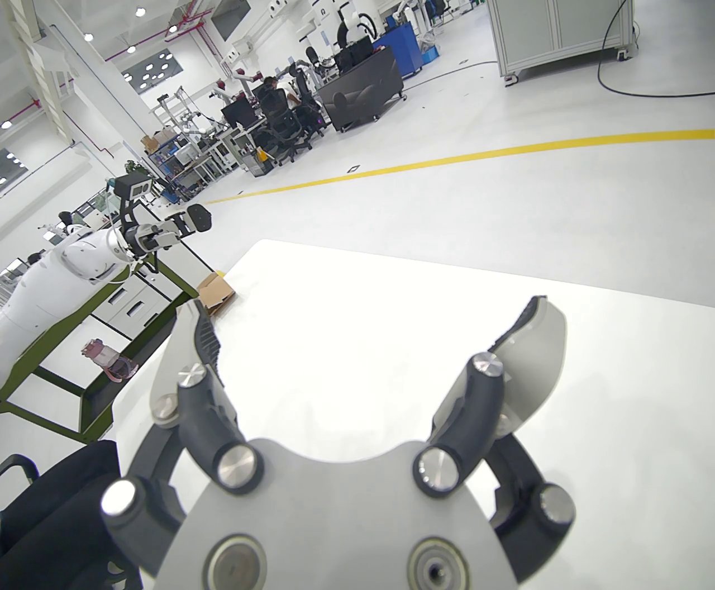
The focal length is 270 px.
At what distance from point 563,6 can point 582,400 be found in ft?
8.88

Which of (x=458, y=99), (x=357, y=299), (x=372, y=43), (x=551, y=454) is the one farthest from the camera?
(x=372, y=43)

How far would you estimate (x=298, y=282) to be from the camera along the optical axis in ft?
1.91

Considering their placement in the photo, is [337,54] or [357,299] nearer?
[357,299]

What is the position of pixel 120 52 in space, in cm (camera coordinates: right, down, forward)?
(-495.2, -479.5, 505.9)

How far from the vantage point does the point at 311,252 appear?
64.1 centimetres

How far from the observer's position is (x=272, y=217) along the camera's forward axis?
9.264 ft

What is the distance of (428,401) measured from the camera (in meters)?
0.29

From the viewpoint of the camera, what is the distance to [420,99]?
314.5cm

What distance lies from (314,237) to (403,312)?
5.820 ft

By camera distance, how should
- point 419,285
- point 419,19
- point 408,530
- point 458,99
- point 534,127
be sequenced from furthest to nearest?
1. point 419,19
2. point 458,99
3. point 534,127
4. point 419,285
5. point 408,530

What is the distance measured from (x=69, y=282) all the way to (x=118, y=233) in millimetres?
138

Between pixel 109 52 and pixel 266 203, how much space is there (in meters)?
5.72

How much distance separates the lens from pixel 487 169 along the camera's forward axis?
1645 mm

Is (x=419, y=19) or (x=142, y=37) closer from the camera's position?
(x=419, y=19)

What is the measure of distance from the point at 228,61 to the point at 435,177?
6.80 m

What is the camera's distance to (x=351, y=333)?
0.41 metres

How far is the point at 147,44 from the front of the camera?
212.07 inches

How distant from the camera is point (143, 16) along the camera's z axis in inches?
189.88

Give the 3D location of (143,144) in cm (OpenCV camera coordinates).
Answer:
(-370.9, -235.8, 446.2)

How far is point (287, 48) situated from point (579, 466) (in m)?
7.14

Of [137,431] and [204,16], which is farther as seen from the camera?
[204,16]

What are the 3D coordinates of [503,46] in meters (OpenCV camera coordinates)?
(1.203, -1.857, 1.978)
